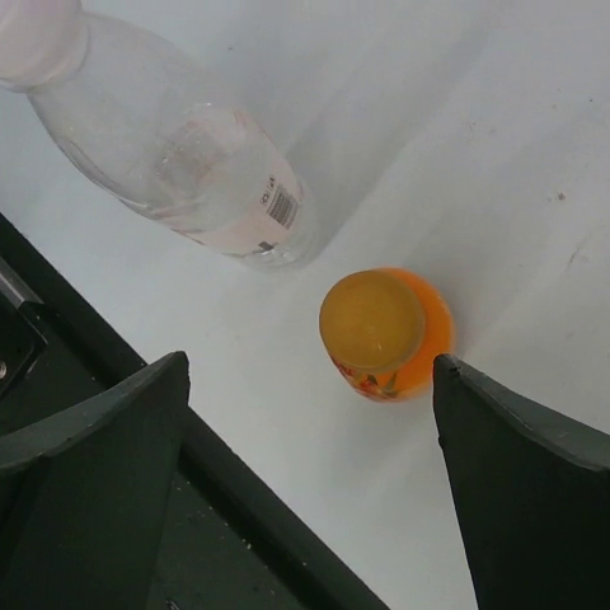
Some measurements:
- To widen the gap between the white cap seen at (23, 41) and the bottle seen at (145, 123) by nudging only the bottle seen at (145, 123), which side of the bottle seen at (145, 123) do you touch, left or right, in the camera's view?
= left
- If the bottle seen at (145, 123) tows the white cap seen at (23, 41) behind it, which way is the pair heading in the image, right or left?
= right
